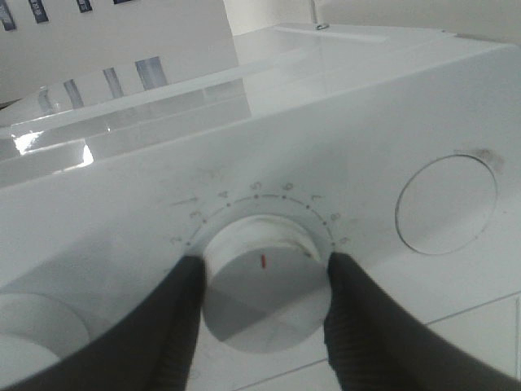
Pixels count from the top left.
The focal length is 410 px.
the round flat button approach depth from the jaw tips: 1.8 centimetres
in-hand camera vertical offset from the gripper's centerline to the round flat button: Up: 1.8 centimetres
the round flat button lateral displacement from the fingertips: Right: 6.0 centimetres
